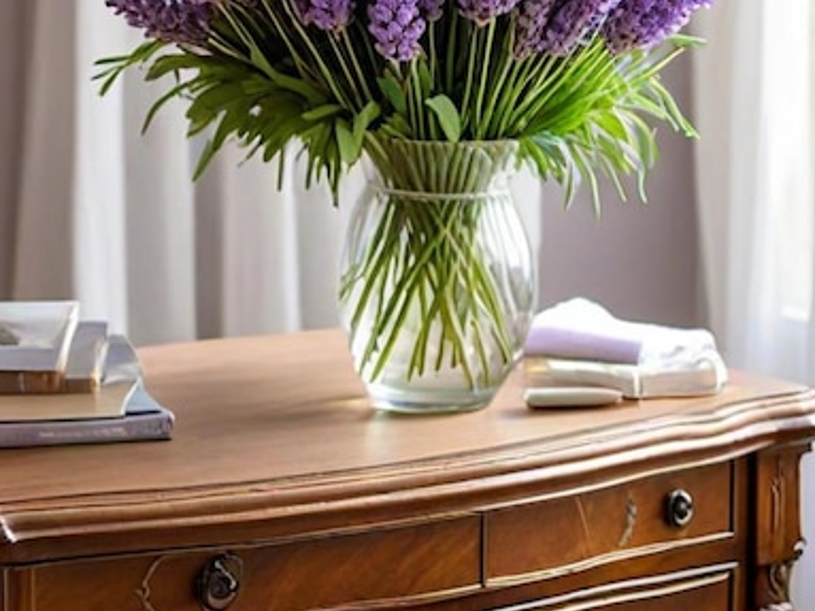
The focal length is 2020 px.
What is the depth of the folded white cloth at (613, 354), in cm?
213.1
